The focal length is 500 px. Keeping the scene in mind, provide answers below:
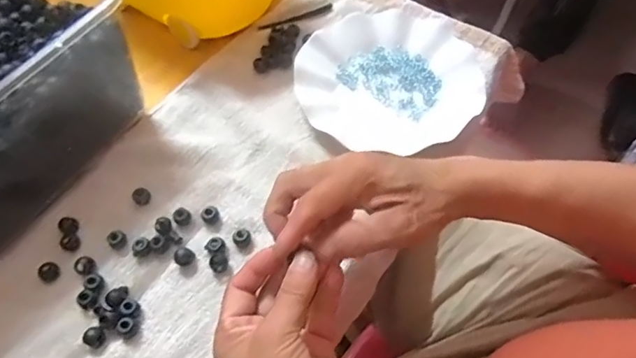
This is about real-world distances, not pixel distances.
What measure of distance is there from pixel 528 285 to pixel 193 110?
1.207ft

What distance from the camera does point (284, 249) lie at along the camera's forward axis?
13.70 inches

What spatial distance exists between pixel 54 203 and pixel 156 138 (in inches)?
4.19

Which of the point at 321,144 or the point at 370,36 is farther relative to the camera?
the point at 370,36

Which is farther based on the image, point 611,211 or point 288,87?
point 288,87

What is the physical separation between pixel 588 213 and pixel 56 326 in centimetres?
42.5

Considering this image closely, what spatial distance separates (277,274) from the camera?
357 mm

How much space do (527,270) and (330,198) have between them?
9.30 inches

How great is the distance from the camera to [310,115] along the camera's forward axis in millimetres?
482

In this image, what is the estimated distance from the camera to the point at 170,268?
42.6cm

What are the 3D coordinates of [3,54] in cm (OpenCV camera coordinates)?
(-27.3, -10.8, 45.5)

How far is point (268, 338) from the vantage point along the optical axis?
298mm

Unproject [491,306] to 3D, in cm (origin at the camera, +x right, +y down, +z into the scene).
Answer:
(16.3, 11.9, 45.5)

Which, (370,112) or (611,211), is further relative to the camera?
(370,112)

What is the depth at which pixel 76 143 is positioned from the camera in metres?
0.470

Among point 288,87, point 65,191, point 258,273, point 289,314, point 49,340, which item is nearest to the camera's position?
point 289,314

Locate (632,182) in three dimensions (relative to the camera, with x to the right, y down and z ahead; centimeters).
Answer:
(23.0, 0.3, 35.2)

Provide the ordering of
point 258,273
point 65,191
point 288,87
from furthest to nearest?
1. point 288,87
2. point 65,191
3. point 258,273

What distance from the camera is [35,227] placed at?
0.449 m

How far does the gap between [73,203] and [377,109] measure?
0.297m

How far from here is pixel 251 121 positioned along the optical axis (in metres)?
0.501

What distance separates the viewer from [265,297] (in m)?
0.358

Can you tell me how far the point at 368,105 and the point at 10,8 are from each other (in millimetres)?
343
